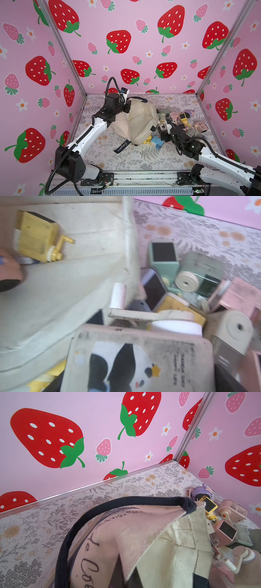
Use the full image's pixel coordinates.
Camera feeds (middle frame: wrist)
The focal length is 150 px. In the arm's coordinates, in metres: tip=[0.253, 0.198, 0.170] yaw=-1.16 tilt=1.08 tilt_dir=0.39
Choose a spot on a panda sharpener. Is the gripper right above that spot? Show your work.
Panda sharpener: at (138, 374)
Spot straight below the gripper: (142, 376)
Gap right in the picture ≈ -0.004 m
Gap up in the picture ≈ -0.004 m
Picture right, in the arm's axes = (cos(yaw), sin(yaw)) = (cos(-1.16), sin(-1.16)) = (0.399, -0.917)
Picture up, in the arm's axes = (-sin(yaw), cos(yaw)) = (0.917, 0.399)
Move = gap right · picture right + gap up · picture up = -0.004 · (0.399, -0.917) + (-0.004) · (0.917, 0.399) = (-0.005, 0.002) m
Goal = tip + move = (0.253, 0.198) + (-0.005, 0.002) = (0.248, 0.200) m
Distance to move = √((-0.005)² + 0.002²) = 0.005 m
Lined up (within 0.02 m)? 0.005 < 0.02, so yes
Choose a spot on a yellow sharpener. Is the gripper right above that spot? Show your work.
Yellow sharpener: at (38, 236)
Spot straight below the gripper: (142, 376)
Gap right in the picture ≈ -0.211 m
Gap up in the picture ≈ 0.241 m
Picture right, in the arm's axes = (cos(yaw), sin(yaw)) = (cos(-1.16), sin(-1.16)) = (0.399, -0.917)
Picture up, in the arm's axes = (-sin(yaw), cos(yaw)) = (0.917, 0.399)
Move = gap right · picture right + gap up · picture up = -0.211 · (0.399, -0.917) + 0.241 · (0.917, 0.399) = (0.137, 0.290) m
Goal = tip + move = (0.253, 0.198) + (0.137, 0.290) = (0.390, 0.488) m
Distance to move = √(0.137² + 0.290²) = 0.321 m
Lined up (within 0.02 m)? 0.321 ≥ 0.02, so no
